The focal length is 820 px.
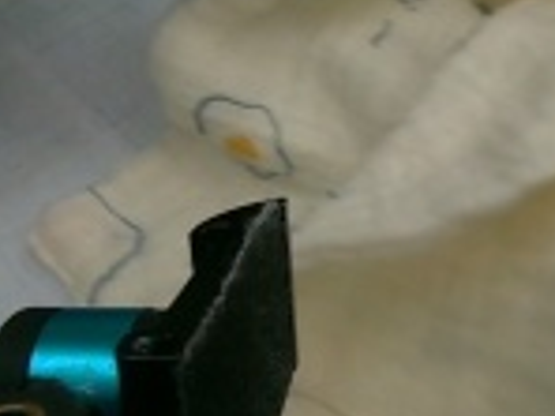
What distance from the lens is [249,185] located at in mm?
225

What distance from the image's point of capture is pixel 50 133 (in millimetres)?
268

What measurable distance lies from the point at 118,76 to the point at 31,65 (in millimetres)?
36

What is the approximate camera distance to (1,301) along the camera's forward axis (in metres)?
0.222

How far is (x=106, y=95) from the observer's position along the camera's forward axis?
27.4 cm

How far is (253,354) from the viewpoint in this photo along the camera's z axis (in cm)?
8.4

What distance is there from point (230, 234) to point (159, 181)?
151 mm

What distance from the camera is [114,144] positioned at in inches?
10.08

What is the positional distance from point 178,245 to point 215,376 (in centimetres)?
14.7

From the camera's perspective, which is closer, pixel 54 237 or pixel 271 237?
pixel 271 237

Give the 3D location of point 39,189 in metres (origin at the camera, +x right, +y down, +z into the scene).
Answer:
(-0.066, -0.005, 0.250)

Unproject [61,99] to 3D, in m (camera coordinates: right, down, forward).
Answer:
(-0.067, -0.035, 0.279)

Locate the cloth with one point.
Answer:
(538, 286)

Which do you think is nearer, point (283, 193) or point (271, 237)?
point (271, 237)

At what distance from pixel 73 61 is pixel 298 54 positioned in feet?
0.318

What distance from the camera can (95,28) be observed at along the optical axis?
305 millimetres

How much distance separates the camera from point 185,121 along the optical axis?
241 mm
